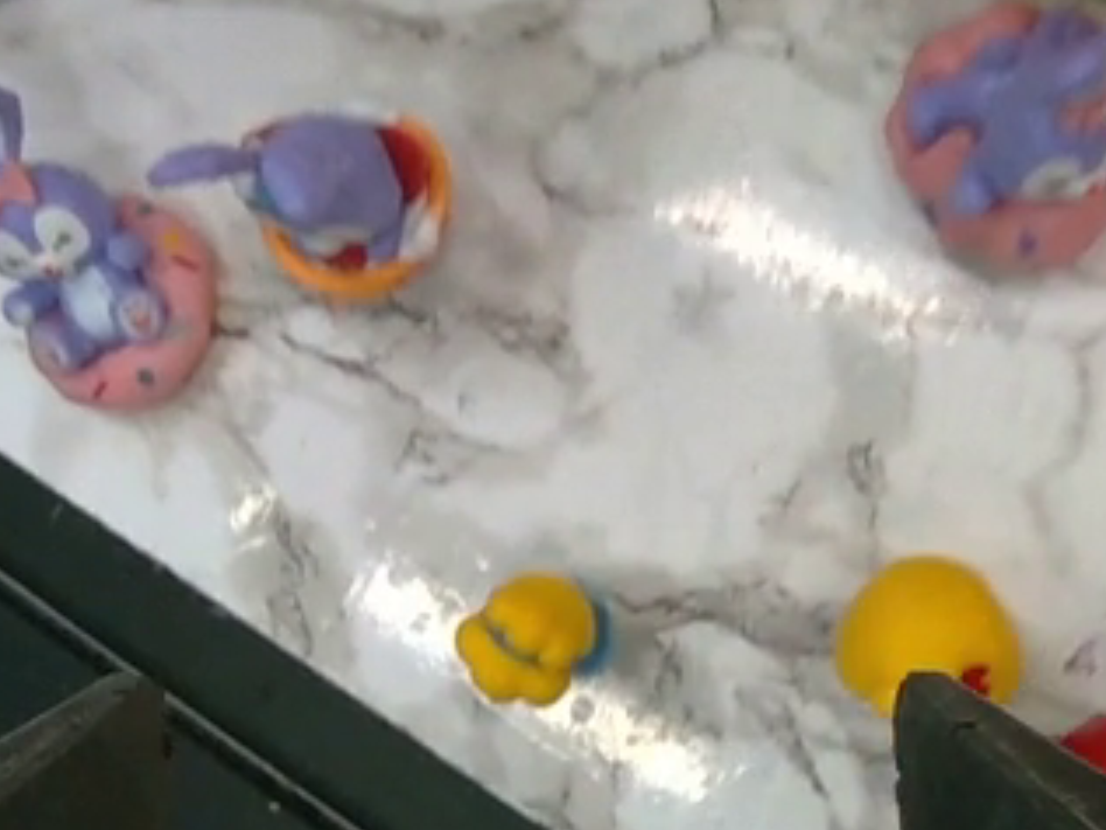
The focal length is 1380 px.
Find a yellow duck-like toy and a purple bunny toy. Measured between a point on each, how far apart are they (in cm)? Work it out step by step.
Yellow duck-like toy: at (925, 618), depth ≈ 28.7 cm
Purple bunny toy: at (1048, 103), depth ≈ 27.7 cm
Difference in the image plane ≈ 10.7 cm
Depth difference = 28.7 - 27.7 = 1.0 cm
Straight-line distance = sqrt(difference in the image plane^2 + depth difference^2) = sqrt(10.7^2 + 1.0^2) = 10.7 cm
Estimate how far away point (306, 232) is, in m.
0.318
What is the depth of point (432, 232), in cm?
33.0
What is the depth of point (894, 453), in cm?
34.0
